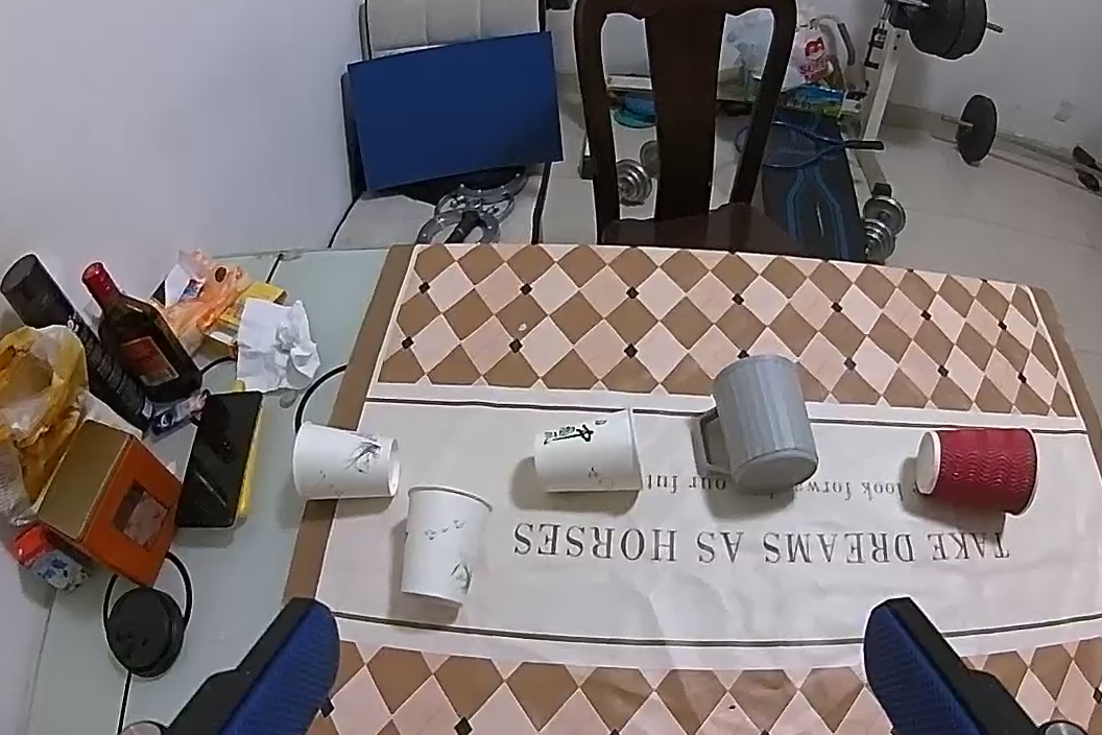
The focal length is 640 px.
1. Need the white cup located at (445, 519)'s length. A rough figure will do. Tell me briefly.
9 cm, roughly.
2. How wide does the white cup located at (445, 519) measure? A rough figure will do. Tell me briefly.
It's about 6 cm across.
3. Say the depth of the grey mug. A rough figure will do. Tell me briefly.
That's 53 cm.
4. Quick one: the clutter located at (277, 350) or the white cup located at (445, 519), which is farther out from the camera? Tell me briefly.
It's the clutter.
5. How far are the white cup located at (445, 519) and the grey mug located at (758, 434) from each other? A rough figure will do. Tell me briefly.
roughly 27 cm
